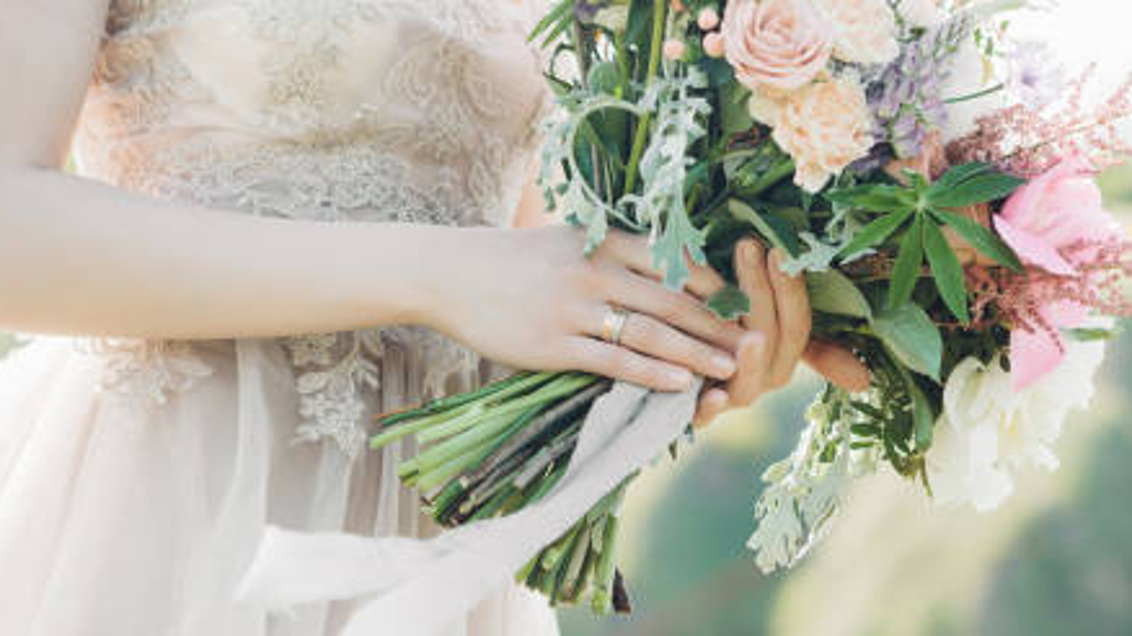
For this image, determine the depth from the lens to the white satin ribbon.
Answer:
Roughly 82.5 centimetres
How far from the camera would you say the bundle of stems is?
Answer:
Roughly 89.6 centimetres
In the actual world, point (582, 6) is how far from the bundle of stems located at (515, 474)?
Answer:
Roughly 25.6 centimetres
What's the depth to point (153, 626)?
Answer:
Roughly 90.1 centimetres
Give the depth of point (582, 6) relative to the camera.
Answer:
Roughly 90.7 centimetres
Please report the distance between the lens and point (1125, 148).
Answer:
Roughly 91.4 centimetres
